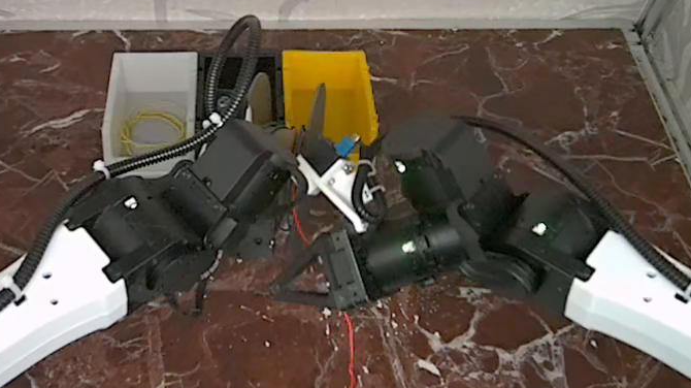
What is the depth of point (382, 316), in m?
0.928
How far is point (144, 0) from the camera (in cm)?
125.1
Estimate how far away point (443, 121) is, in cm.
58.5
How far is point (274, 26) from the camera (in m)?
1.260
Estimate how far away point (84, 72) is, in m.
1.185
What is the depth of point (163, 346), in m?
0.903
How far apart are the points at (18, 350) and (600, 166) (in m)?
0.873
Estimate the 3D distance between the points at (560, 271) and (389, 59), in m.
0.716
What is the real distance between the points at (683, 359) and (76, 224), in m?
0.408
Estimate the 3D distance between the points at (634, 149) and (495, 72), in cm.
22.5
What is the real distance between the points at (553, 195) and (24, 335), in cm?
37.7
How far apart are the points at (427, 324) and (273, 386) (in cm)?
20.1
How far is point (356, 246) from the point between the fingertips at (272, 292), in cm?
10.4
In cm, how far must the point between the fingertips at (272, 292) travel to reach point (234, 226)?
14.1
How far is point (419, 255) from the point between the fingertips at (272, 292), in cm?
14.6
